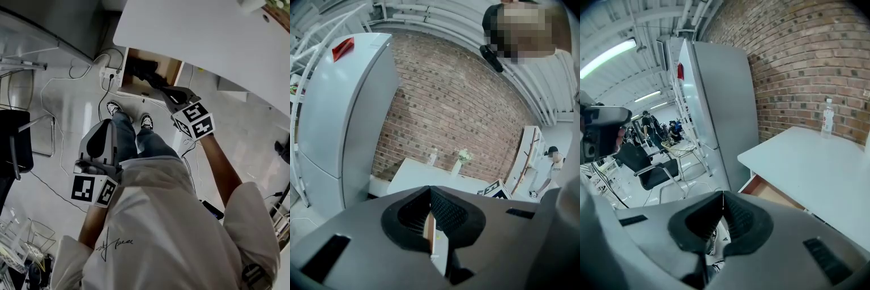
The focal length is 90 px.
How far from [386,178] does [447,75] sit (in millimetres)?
1454

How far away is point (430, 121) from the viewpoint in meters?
0.910

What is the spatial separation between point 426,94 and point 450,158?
79.0cm

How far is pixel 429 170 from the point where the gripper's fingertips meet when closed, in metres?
0.764

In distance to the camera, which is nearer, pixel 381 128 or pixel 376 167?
pixel 381 128

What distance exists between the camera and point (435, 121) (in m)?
0.921

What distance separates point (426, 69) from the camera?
0.800m

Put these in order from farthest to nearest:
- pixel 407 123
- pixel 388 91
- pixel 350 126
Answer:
pixel 407 123
pixel 388 91
pixel 350 126

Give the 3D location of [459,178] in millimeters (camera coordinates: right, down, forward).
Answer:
(274, 379, 919)

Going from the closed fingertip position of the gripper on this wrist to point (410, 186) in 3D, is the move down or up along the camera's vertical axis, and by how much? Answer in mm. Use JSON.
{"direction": "down", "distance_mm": 204}

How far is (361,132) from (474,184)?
1189 mm

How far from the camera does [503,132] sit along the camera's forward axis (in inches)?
45.09

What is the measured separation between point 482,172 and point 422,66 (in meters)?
1.614

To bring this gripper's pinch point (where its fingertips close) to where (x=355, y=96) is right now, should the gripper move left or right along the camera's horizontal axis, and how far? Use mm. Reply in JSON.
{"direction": "left", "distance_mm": 365}

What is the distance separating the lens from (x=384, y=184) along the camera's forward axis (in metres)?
0.890

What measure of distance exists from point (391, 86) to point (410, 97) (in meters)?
0.262

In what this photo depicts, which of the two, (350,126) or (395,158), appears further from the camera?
(395,158)

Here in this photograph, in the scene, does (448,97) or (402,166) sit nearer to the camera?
(402,166)

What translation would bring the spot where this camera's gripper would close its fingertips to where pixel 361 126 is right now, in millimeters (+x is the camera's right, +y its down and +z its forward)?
(-457, -166, 314)

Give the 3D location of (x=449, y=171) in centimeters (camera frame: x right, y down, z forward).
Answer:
(18.1, 32.8, 103.8)

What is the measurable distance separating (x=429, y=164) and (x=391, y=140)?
49.1 centimetres

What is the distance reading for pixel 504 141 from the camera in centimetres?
117.6

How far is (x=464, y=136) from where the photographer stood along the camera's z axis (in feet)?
3.329

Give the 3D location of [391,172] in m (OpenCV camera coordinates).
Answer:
(-0.509, 0.328, 0.914)

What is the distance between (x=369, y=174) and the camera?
2.648ft

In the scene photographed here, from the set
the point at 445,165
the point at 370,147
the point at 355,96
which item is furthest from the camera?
the point at 445,165

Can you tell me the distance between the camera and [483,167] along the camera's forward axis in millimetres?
1156
